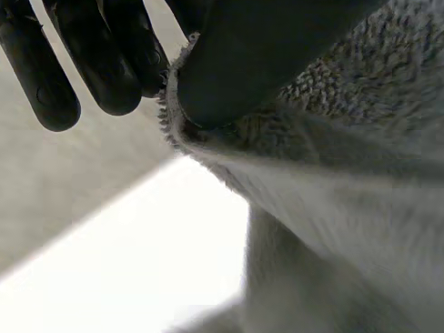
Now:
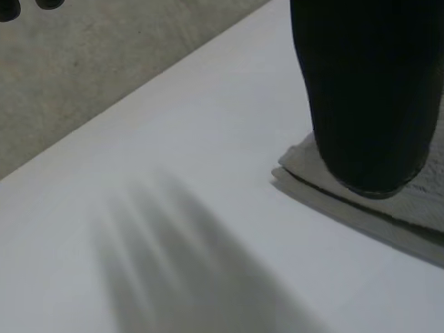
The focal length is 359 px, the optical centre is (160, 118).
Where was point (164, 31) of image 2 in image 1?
[136, 147]
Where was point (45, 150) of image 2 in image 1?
[10, 273]
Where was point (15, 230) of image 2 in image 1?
out of view
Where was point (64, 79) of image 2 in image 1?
[33, 199]
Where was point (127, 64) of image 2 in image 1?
[99, 180]
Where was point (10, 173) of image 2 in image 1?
out of view
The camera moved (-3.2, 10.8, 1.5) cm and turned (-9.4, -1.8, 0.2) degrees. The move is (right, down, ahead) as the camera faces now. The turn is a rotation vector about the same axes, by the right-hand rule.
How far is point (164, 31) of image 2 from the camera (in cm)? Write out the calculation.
Match in image 1: (136, 147)
Lens distortion: small
Without the rotation = (136, 147) rotated by (9.4, 1.8, -0.2) degrees = (147, 88)
Parallax in y = 88 - 31 = 57 px
Pixels from centre = 88 - 118 = -30 px
Depth = (focal length · move down - pixels from centre · move ahead) / parallax = (359 · 10.8 - (-30) · 1.5) / 57 = (3877.2 - (-45)) / 57 = 3922.2 / 57 = 68.8 cm
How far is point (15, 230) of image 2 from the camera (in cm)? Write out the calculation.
Match in image 1: out of view, so can't triangulate
Depth by eye ≈ 44.3 cm
